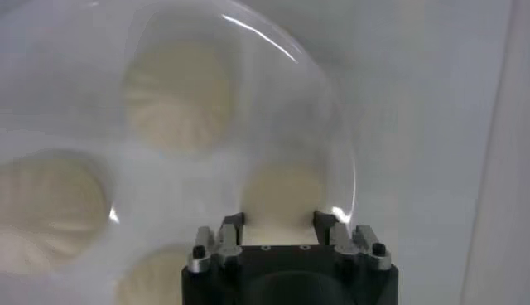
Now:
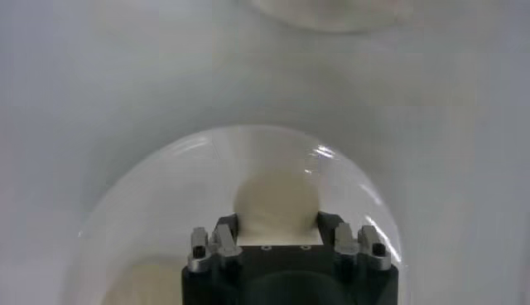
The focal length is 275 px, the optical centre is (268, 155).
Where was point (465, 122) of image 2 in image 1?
[441, 17]
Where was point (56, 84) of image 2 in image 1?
out of view
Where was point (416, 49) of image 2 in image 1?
out of view
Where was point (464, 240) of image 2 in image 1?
[434, 156]
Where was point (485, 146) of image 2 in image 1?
[461, 48]
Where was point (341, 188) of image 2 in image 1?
[291, 81]
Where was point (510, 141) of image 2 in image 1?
[488, 44]
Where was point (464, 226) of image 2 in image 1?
[436, 140]
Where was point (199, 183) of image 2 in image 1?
[105, 67]
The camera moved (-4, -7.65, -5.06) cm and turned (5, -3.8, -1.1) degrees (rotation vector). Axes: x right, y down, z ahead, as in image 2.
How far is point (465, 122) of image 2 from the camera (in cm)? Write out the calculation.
In image 1: (441, 17)
Lens distortion: small
With the camera's turn undone = (441, 17) rotated by (-5, 3.8, 1.1) degrees = (463, 44)
Shift in y = 44 − 122 = -78 px
Pixels from centre = 44 − 155 = -111 px
Depth = (focal length × move down − pixels from centre × move ahead) / shift = (275 × (-7.65) − (-111) × (-5.06)) / (-78) = (-2103.75 − 561.66) / (-78) = -2665.41 / (-78) = 34.2 cm
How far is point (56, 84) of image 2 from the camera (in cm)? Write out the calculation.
In image 1: out of view, so can't triangulate
Estimated depth ≈ 24.8 cm
